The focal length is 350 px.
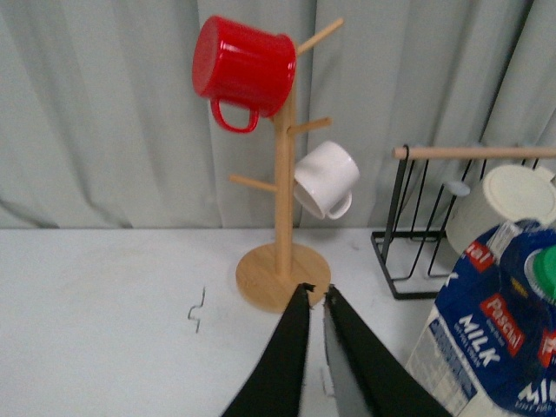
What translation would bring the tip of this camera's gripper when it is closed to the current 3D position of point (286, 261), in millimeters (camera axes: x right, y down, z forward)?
(2, 39, 337)

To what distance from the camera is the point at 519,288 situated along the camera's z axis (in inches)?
8.52

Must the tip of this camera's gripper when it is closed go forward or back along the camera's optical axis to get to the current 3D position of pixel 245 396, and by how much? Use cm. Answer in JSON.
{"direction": "back", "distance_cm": 4.1}

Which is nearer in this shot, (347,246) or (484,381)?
(484,381)

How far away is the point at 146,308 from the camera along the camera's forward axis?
1.398 ft

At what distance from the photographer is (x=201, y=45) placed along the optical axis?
290mm

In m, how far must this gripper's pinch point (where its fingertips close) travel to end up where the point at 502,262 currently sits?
0.186

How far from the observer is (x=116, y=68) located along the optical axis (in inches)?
15.09

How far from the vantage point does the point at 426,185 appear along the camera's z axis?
1.583 feet

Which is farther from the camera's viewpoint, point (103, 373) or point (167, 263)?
point (167, 263)

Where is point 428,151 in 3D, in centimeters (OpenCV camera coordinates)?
(17.2, -7.1, 39.3)

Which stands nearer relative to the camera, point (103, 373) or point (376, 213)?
point (103, 373)

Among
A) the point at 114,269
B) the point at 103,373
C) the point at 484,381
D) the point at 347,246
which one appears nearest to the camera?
the point at 484,381

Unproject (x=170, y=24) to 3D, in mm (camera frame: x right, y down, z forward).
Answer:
(-115, -203, 369)

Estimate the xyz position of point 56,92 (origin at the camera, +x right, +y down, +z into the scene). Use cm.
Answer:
(-26.4, -14.5, 41.1)

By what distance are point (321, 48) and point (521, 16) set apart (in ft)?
0.768

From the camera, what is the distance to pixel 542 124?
43.5cm

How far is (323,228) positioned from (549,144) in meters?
0.326

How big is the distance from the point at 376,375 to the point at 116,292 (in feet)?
1.479

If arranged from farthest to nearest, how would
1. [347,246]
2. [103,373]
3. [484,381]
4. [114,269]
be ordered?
[347,246], [114,269], [103,373], [484,381]

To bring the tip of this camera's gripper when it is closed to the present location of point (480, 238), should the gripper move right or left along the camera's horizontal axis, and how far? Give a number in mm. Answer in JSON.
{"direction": "right", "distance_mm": 138}

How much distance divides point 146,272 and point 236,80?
1.031ft

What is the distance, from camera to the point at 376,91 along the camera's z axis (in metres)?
0.409

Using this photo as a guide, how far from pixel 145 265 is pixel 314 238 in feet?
0.835

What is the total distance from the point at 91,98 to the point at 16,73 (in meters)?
0.081

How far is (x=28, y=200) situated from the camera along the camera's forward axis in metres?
0.517

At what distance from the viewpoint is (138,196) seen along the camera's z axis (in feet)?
1.650
